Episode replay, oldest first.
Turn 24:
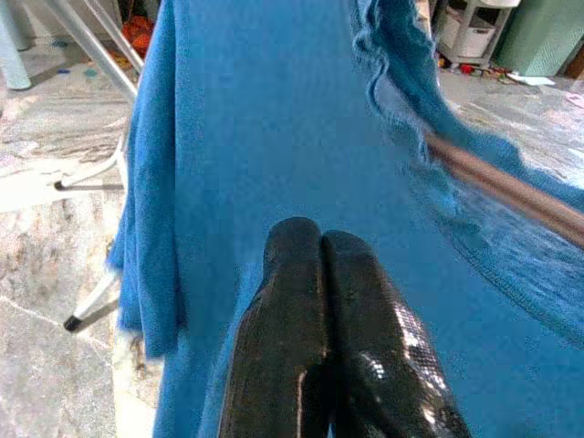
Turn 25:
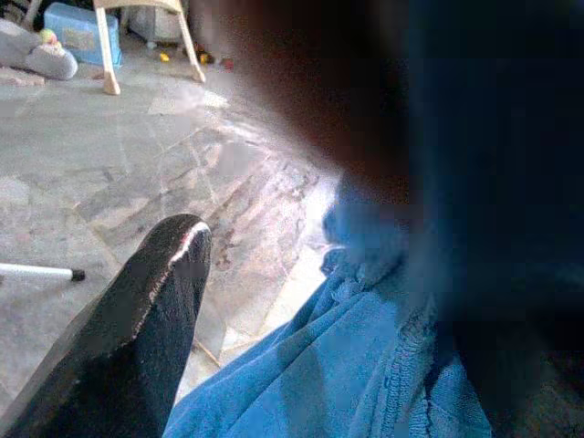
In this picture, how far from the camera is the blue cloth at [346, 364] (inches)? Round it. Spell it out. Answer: three inches
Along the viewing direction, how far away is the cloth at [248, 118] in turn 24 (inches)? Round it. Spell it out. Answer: six inches
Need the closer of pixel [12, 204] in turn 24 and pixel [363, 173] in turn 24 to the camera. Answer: pixel [363, 173] in turn 24
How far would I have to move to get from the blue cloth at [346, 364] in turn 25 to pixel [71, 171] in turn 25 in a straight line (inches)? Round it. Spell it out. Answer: fifty inches
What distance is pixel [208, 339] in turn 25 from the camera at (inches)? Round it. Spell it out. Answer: thirty-four inches
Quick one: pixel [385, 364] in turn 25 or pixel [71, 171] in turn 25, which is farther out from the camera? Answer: pixel [71, 171] in turn 25
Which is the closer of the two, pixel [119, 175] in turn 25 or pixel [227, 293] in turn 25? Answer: pixel [227, 293] in turn 25
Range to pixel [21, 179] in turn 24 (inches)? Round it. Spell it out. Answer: forty-four inches
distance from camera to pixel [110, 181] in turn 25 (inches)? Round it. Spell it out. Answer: forty-six inches
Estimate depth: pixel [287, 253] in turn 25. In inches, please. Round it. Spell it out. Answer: forty-six inches
